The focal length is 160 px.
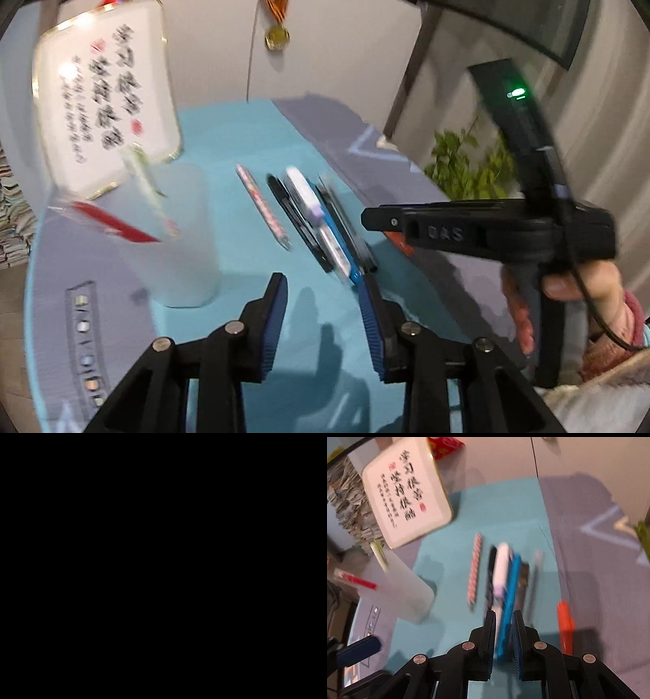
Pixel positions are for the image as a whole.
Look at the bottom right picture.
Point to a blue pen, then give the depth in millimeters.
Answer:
(510, 594), 186 millimeters

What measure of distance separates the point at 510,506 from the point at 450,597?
0.208 m

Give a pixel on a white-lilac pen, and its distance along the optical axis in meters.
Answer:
(501, 570), 0.194 meters

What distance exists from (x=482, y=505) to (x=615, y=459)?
0.526 m

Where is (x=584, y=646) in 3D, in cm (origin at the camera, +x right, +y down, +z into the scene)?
(10.1, 8.4, 13.3)

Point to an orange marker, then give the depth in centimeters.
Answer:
(565, 627), 14.5 centimeters

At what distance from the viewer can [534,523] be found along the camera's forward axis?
0.837 feet

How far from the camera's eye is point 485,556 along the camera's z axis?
246 mm

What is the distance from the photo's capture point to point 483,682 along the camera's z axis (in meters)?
0.145

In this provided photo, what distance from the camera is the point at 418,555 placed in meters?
0.305

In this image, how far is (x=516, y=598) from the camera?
0.611 ft

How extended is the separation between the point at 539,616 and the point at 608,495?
0.990 ft

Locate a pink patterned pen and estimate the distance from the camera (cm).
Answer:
(475,573), 22.8 cm

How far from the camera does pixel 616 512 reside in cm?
21.4

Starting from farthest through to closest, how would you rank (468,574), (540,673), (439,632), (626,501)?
(626,501) → (468,574) → (439,632) → (540,673)

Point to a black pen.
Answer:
(490, 578)

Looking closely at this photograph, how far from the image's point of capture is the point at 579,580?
0.583 feet

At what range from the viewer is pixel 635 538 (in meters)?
0.176

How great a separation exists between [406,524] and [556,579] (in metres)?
0.326

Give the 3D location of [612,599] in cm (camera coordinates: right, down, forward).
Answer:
(14.8, 3.8, 14.8)

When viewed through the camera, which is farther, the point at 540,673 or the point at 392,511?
the point at 392,511

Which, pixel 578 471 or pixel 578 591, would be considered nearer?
pixel 578 591
